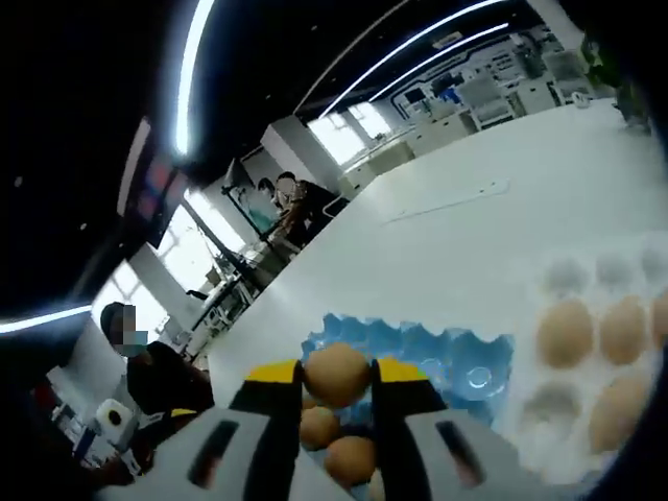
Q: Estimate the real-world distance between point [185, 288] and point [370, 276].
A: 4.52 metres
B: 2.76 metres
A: A
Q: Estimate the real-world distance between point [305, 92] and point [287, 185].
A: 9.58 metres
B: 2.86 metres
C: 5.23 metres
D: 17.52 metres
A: B
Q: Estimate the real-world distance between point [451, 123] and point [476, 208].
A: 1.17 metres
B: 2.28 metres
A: B
